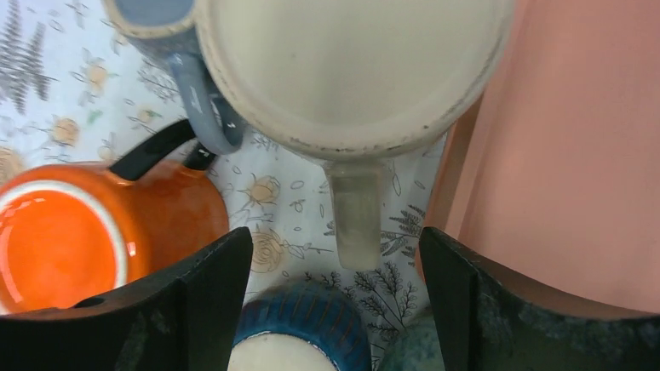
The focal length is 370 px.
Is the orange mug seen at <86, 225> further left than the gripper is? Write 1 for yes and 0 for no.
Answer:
1
